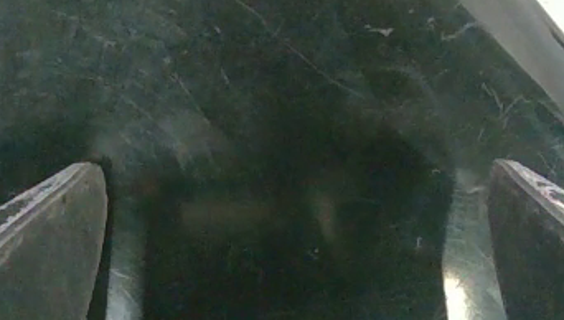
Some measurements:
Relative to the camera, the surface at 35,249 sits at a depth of 112 millimetres.
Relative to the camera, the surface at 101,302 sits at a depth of 157 millimetres.
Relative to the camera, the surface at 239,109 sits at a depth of 159 millimetres.
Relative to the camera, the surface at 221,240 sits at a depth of 159 millimetres.
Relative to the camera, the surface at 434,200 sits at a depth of 165 millimetres.
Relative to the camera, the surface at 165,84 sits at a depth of 157 millimetres.
